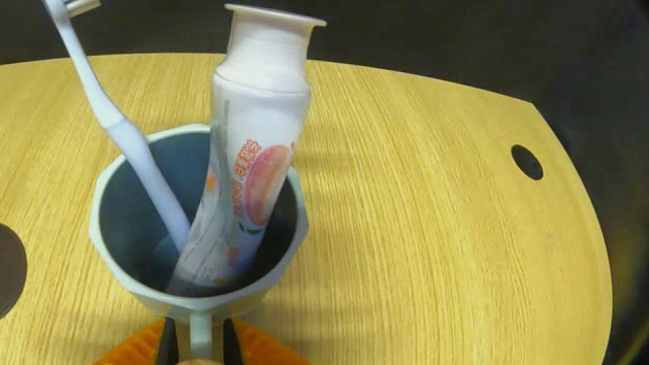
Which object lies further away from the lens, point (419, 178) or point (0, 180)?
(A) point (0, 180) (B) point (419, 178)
B

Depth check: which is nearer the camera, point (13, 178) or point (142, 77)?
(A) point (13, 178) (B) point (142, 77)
A

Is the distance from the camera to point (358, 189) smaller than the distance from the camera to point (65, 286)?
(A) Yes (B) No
B

